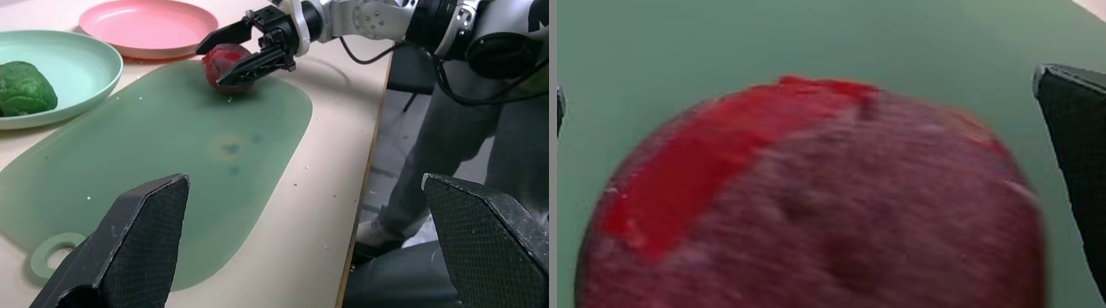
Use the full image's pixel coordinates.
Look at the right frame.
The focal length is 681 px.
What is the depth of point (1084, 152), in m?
0.09
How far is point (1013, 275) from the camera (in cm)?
7.7
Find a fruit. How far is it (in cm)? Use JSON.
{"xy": [819, 267], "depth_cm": 7.5}
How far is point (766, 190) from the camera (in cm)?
8.1
